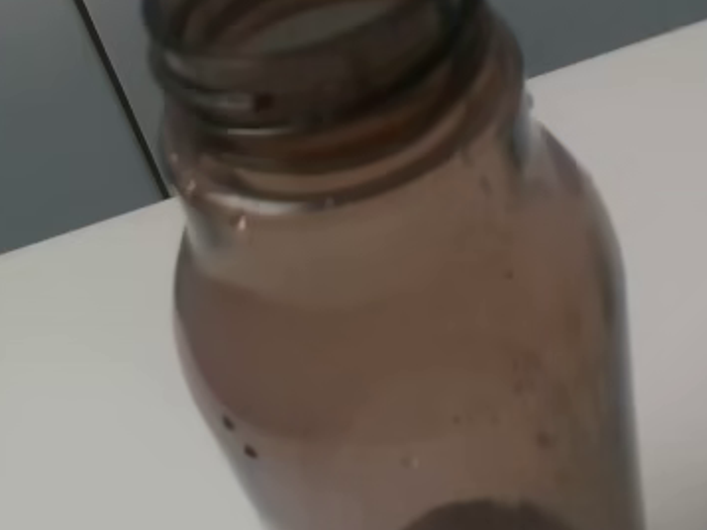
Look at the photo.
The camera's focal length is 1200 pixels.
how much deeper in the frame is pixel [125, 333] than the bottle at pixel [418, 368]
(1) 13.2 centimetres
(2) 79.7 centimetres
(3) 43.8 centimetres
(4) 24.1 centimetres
(4) 24.1 centimetres
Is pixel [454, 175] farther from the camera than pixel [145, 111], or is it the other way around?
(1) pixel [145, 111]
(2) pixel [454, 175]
(1) pixel [145, 111]
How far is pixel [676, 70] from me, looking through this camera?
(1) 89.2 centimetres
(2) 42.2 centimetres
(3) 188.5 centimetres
(2) 42.2 centimetres
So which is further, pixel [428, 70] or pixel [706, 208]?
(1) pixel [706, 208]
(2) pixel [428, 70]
(1) pixel [706, 208]
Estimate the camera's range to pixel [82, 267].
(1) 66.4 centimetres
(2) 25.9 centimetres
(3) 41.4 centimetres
(3) 41.4 centimetres
